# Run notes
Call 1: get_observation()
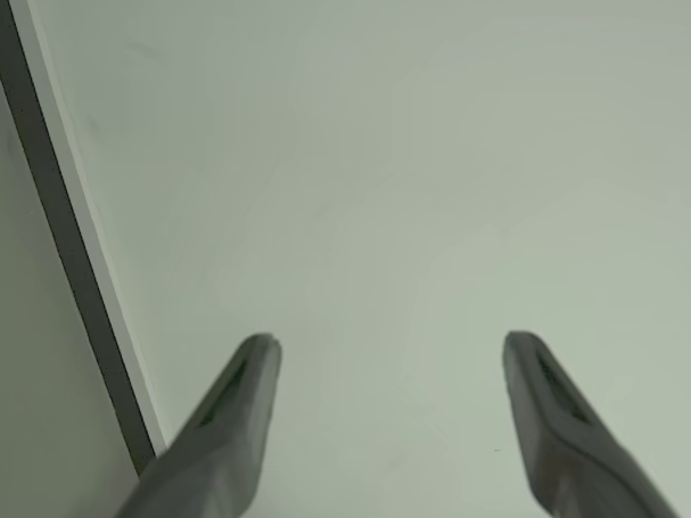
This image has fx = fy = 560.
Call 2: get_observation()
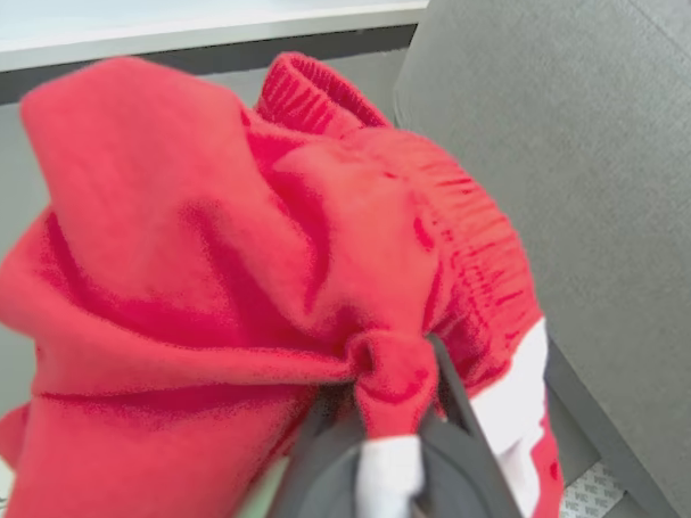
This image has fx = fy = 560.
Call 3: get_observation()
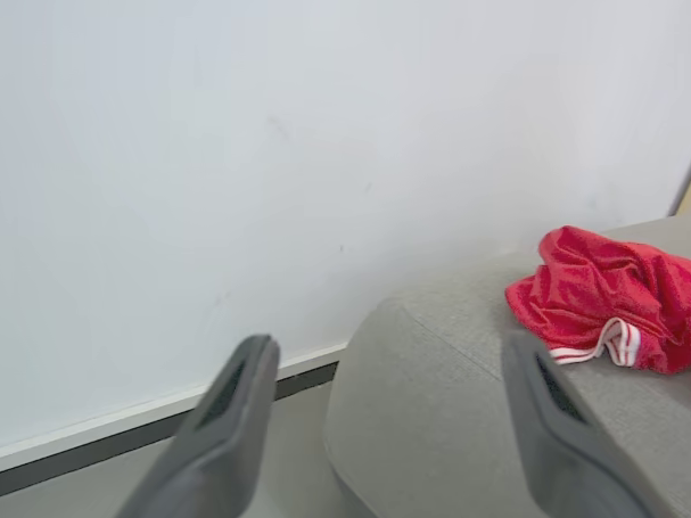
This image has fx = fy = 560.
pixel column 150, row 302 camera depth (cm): 67
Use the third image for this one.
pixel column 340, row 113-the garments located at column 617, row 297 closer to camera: garments located at column 617, row 297
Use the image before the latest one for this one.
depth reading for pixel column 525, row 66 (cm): 42
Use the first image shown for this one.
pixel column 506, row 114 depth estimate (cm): 66
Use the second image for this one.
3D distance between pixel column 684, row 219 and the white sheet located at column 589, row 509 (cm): 31
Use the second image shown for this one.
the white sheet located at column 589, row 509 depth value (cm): 50
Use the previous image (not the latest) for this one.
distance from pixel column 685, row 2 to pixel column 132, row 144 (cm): 41
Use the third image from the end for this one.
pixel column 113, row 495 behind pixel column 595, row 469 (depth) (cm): 78
